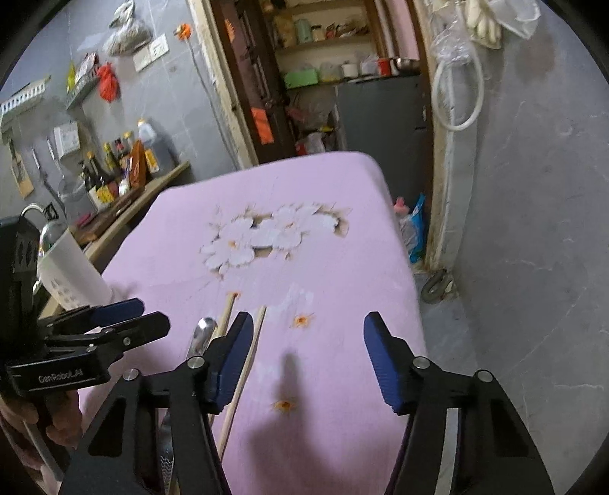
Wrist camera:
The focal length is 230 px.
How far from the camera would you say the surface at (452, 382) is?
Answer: Approximately 2.5 inches
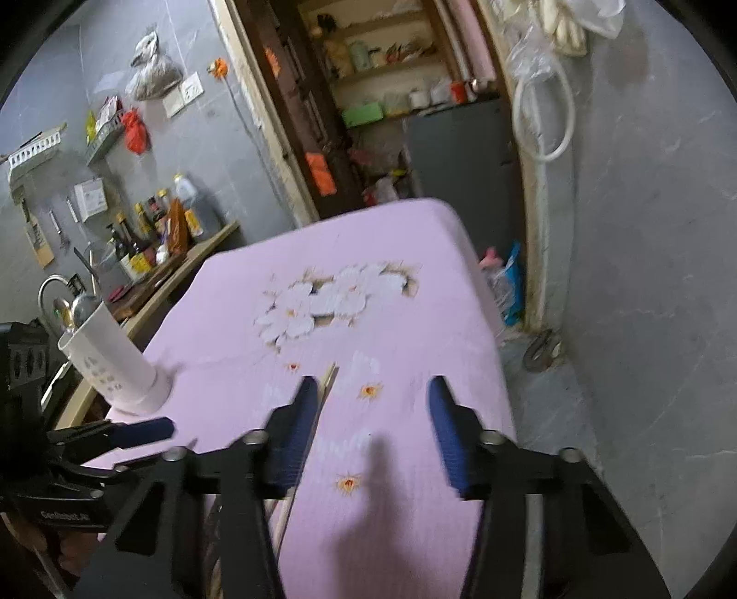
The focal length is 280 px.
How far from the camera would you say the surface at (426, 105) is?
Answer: Approximately 58.0 inches
